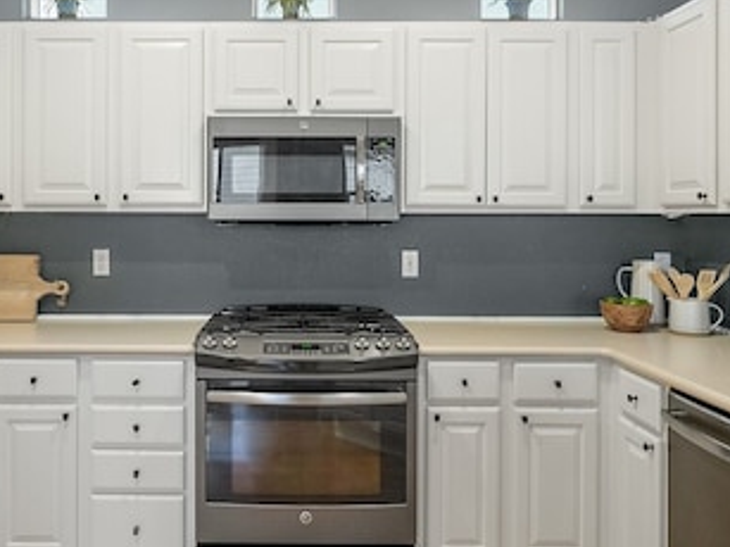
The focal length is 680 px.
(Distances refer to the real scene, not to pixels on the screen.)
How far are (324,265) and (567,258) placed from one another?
116cm

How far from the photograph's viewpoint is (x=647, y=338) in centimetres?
301

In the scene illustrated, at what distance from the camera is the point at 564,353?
108 inches

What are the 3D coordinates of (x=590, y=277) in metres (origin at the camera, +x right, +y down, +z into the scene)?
(1.05, 0.00, 3.41)

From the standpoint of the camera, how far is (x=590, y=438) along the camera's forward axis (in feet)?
9.19

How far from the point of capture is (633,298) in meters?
3.24

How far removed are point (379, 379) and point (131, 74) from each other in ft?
5.45

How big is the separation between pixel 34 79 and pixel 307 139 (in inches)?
48.8

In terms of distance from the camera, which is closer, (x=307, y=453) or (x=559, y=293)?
(x=307, y=453)

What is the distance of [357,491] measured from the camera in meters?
2.61

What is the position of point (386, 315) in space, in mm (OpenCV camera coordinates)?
(81, 181, 3155)

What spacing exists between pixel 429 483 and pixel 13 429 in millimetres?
1631

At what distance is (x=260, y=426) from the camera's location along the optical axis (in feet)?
8.38

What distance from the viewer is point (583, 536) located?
9.26 ft

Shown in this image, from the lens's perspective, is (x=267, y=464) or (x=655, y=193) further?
(x=655, y=193)

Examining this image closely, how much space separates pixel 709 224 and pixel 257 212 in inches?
79.3

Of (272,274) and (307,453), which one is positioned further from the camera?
(272,274)

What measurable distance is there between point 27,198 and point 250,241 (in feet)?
3.41

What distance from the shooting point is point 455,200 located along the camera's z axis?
3037 millimetres

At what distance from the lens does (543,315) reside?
3.41 m

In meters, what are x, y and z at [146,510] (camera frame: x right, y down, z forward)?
(-0.86, 0.91, 2.62)
